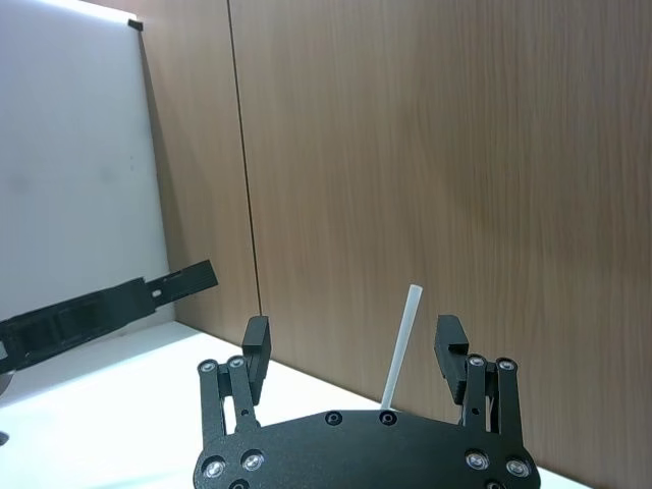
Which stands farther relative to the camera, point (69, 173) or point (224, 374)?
point (69, 173)

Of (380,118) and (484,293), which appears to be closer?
(484,293)

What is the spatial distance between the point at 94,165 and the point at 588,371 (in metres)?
0.857

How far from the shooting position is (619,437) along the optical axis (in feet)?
1.074

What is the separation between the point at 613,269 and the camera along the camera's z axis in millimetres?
310

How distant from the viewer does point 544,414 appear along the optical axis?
369mm

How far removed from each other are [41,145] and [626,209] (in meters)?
0.869

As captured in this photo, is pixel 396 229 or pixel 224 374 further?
pixel 396 229

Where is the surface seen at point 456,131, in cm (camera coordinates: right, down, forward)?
(12.6, -10.8, 38.7)

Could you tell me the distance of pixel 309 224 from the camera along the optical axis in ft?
1.830

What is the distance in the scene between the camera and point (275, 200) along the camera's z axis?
0.603m

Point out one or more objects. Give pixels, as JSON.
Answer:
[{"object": "straw", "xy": [399, 346]}]

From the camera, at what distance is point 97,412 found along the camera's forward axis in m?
0.551

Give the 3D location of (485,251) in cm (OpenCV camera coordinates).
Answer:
(15.2, 0.7, 38.4)

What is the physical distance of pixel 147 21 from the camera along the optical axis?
31.54 inches

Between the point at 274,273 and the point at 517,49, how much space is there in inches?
17.30

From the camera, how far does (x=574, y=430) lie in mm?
353

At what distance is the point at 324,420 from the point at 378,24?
1.409ft
